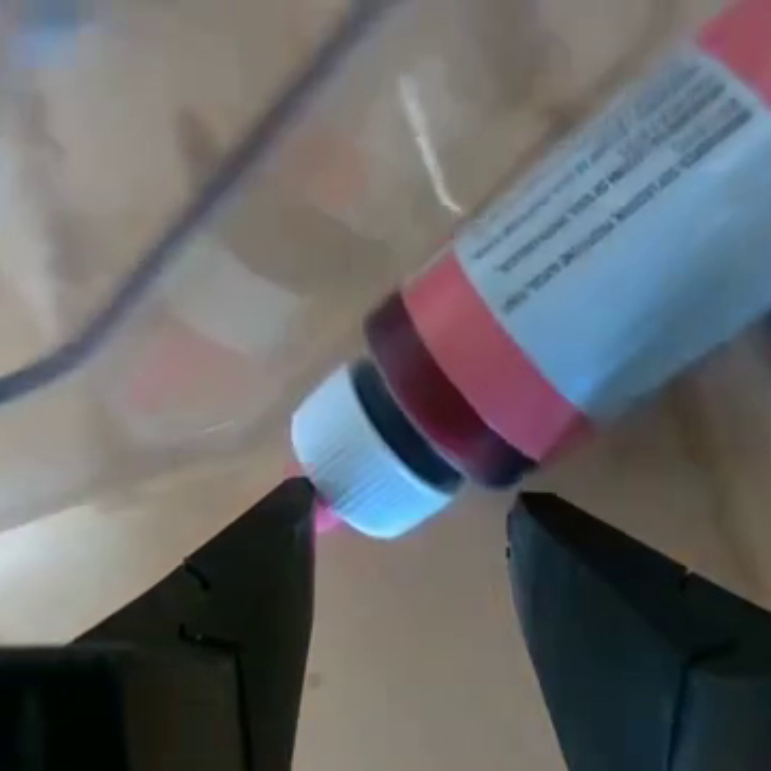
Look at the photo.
* **L/R of the red food coloring bottle at <607, 279> w.r.t. gripper:** right
* **the red food coloring bottle at <607, 279> up/down from approach axis (gripper frame):** 3.8cm up
* **depth of the red food coloring bottle at <607, 279>:** 9.0cm
